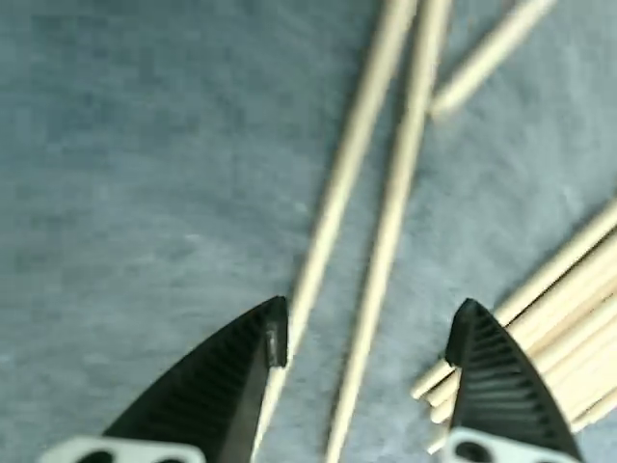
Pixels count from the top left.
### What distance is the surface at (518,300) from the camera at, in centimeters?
15.4cm.

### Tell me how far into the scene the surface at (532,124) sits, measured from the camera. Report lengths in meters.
0.145m.

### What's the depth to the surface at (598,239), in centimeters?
15.3cm.

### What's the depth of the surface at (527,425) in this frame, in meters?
0.079m.

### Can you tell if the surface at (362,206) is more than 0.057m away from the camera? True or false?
True.

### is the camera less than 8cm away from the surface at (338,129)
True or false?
False.

